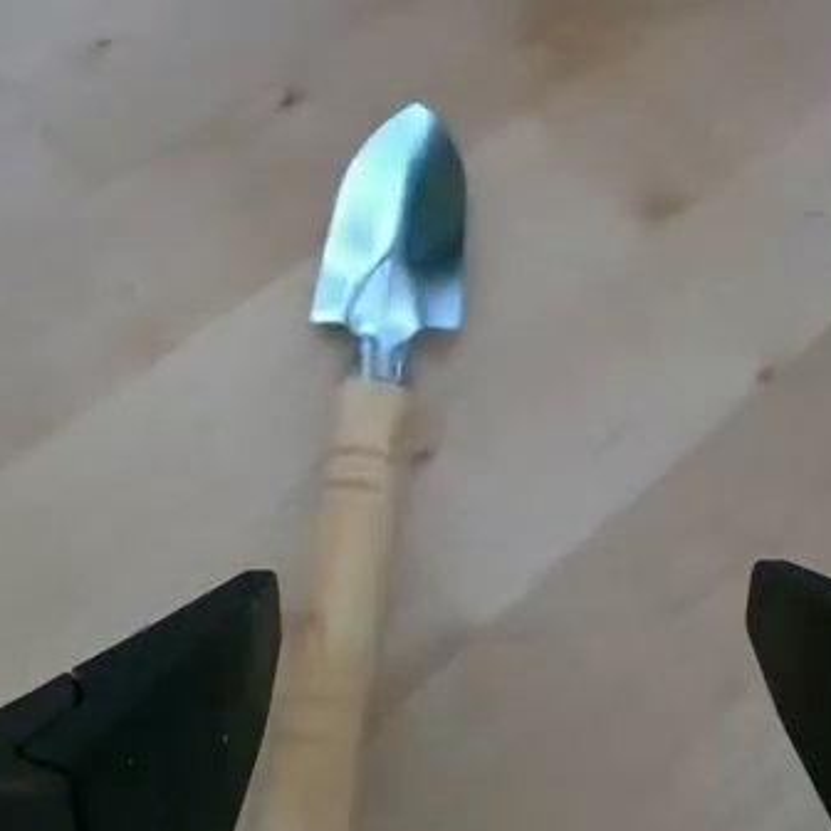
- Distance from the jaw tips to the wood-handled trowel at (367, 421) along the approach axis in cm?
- 7.6 cm.
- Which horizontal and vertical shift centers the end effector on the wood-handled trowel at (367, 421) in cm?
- Left 2.5 cm; up 0.0 cm.
